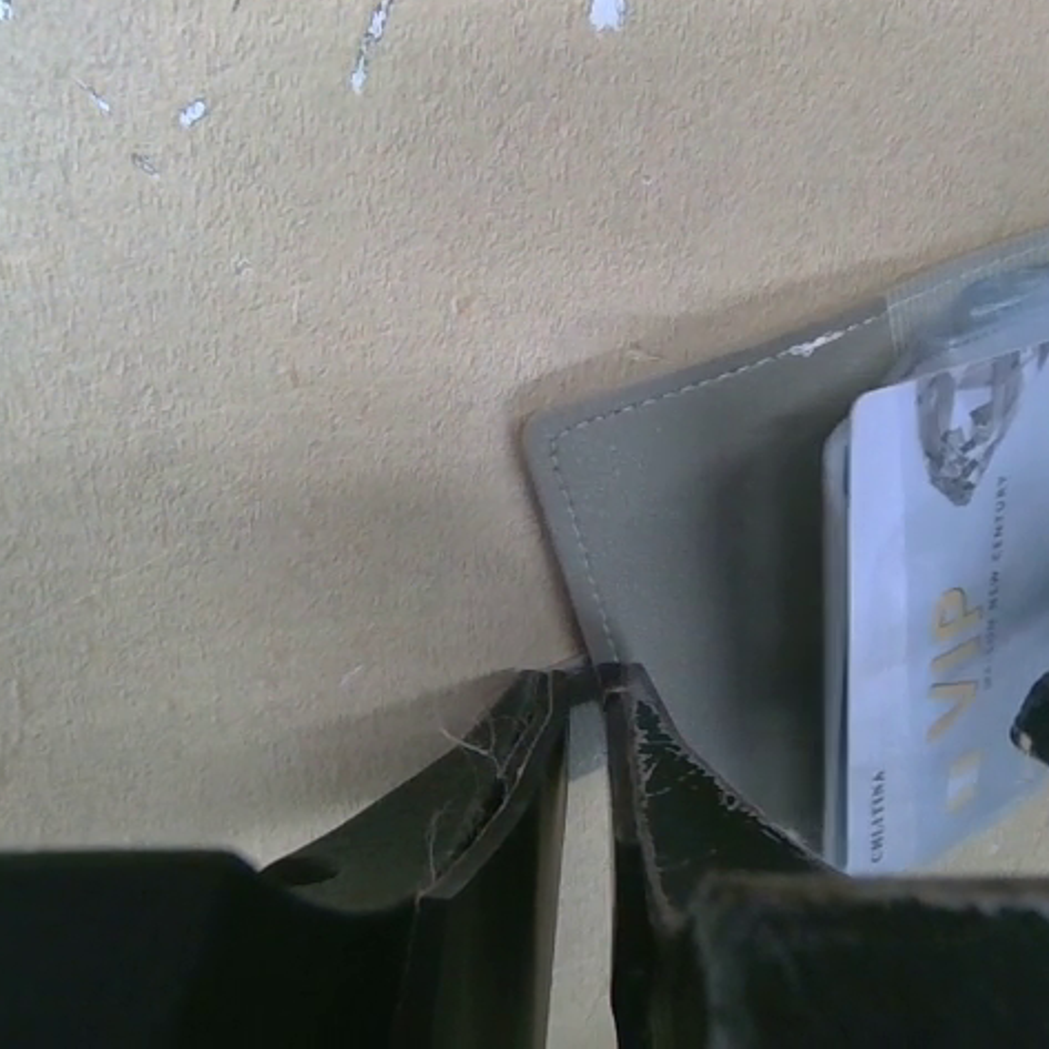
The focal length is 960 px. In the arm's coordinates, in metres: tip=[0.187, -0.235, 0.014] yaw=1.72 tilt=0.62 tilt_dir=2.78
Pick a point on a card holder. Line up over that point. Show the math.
Card holder: at (677, 466)
Where the gripper would land: (575, 672)
Offset right in the image ~ 0.016 m
Offset up in the image ~ 0.033 m
Image right, in the arm's axes = (cos(yaw), sin(yaw)) = (cos(1.72), sin(1.72)) = (-0.149, 0.989)
Image up, in the arm's axes = (-sin(yaw), cos(yaw)) = (-0.989, -0.149)
Move = offset right * image right + offset up * image up = 0.016 * (-0.149, 0.989) + 0.033 * (-0.989, -0.149) = (-0.035, 0.011) m
Goal = tip + move = (0.187, -0.235) + (-0.035, 0.011) = (0.152, -0.224) m
Distance to move = sqrt((-0.035)**2 + 0.011**2) = 0.037 m
Lined up before the move (within 0.02 m)? 0.037 >= 0.02, so no
